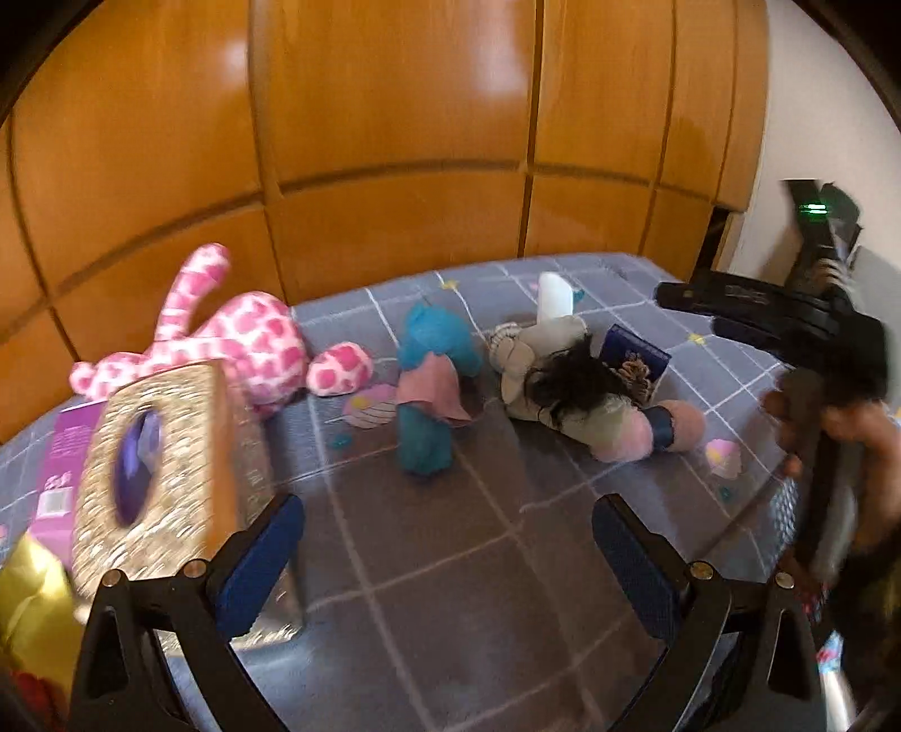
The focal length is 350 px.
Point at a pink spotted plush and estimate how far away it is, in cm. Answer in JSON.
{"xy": [342, 369], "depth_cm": 29.0}
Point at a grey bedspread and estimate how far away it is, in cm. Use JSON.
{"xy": [464, 601], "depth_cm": 18.8}
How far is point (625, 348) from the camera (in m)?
0.310
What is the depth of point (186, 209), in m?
0.284
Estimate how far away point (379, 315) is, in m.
0.399
